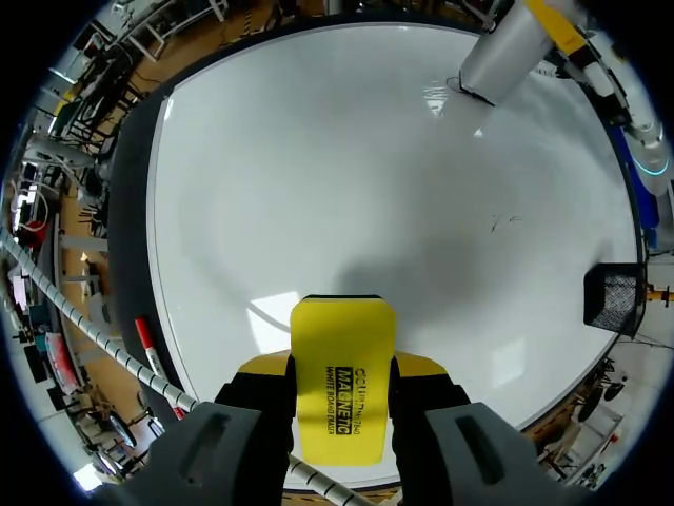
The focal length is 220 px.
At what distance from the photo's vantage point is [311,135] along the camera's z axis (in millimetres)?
172

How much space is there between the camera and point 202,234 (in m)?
0.17

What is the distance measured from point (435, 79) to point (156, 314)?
1.322 feet

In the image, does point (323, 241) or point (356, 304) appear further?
point (323, 241)

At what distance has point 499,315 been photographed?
0.16 metres

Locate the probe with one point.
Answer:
(508, 51)

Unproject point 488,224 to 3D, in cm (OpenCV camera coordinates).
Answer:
(12.7, -3.0, 16.2)

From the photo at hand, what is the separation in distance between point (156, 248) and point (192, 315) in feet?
0.28

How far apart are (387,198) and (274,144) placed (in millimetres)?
110

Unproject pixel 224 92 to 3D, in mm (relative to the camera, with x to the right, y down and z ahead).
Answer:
(-139, -196, 180)

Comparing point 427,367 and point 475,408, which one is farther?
point 427,367

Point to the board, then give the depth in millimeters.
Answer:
(348, 179), 169 millimeters

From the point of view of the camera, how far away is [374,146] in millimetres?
169

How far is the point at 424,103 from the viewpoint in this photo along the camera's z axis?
168mm

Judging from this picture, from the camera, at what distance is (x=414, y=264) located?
0.17m

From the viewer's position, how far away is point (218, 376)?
0.17 m

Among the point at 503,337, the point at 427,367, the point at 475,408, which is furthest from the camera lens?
the point at 503,337

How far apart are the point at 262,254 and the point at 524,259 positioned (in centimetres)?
23.8

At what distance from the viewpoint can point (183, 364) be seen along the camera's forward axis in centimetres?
17.1

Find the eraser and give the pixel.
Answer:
(342,393)
